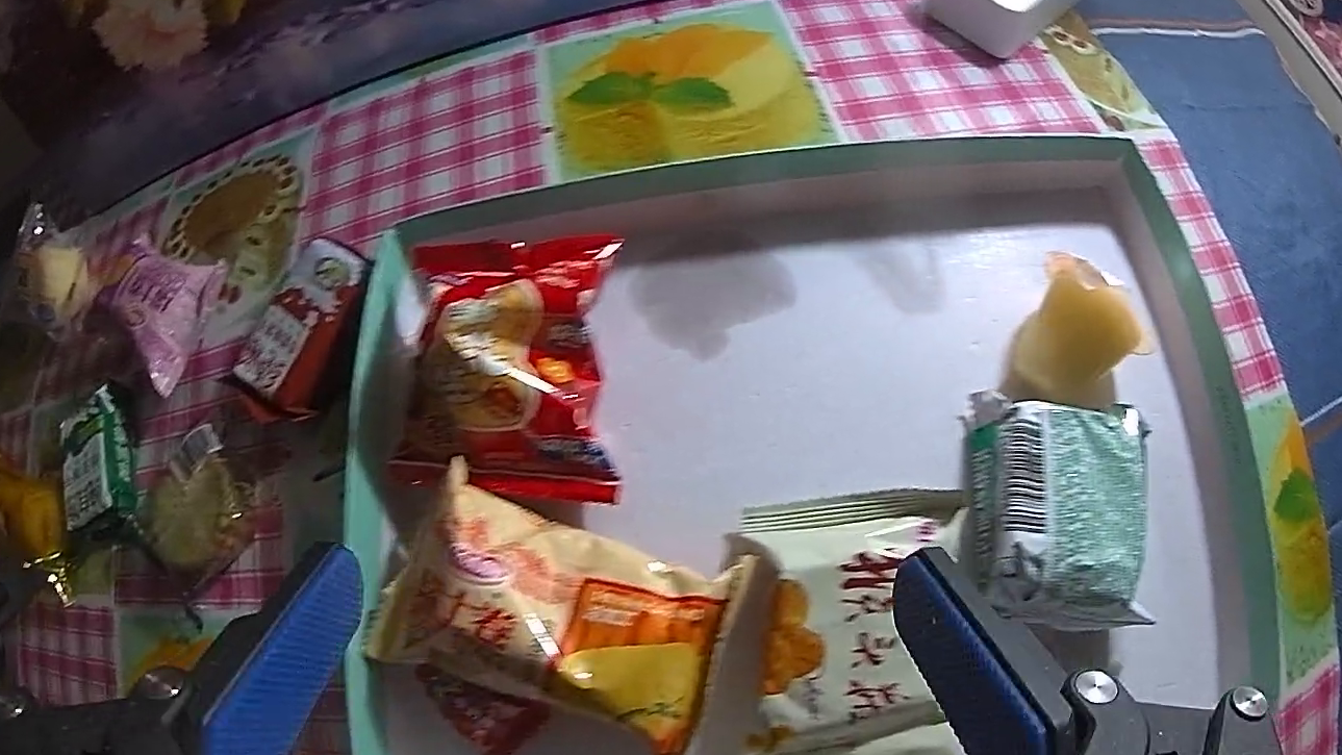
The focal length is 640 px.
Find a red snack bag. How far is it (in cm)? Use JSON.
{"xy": [504, 356], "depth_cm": 18.2}
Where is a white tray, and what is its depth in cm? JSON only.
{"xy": [799, 319], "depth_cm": 20.9}
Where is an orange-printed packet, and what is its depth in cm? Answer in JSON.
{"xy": [515, 601], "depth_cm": 15.5}
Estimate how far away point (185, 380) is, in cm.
25.9
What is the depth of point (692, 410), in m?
0.204
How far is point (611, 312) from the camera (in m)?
0.223
